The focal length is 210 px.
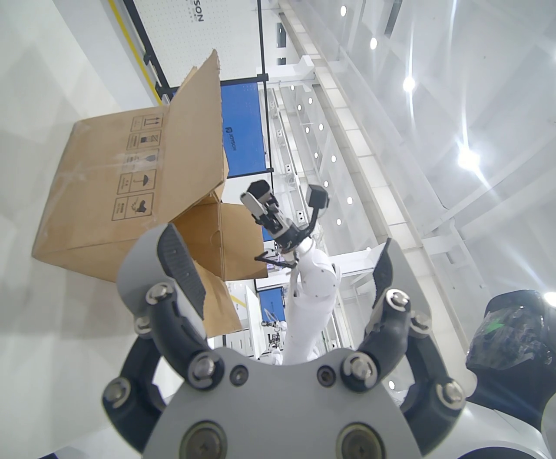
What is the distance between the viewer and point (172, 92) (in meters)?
2.09

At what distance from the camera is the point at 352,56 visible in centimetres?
553.1

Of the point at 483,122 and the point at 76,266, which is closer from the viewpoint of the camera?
the point at 76,266

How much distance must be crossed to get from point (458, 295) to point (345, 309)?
3.13 meters

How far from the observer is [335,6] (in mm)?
5537

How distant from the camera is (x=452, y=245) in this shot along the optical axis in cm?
420.0

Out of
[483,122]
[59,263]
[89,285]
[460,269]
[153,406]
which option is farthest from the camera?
[460,269]

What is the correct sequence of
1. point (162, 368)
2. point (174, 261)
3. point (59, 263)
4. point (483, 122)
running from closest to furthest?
point (174, 261) < point (59, 263) < point (162, 368) < point (483, 122)

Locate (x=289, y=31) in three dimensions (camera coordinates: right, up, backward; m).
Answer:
(0.176, 6.542, -6.520)

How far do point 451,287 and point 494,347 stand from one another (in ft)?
17.01

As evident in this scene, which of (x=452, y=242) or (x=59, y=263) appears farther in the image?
(x=452, y=242)

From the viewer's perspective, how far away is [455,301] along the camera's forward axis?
4247 millimetres

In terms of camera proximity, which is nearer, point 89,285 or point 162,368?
point 89,285

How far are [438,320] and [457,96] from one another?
4.42m

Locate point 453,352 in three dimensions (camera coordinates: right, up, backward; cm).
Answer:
(351.4, -255.9, -404.7)

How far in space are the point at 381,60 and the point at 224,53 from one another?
4.75 meters

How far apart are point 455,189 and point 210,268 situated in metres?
5.01

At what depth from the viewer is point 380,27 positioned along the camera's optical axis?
4464 mm

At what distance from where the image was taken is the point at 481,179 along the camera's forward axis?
3439mm

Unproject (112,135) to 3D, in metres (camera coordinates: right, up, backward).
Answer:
(-0.260, 0.142, -0.300)

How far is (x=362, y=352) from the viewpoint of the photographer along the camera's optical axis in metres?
0.07

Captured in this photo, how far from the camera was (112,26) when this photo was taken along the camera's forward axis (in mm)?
1375

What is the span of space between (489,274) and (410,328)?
520.2cm
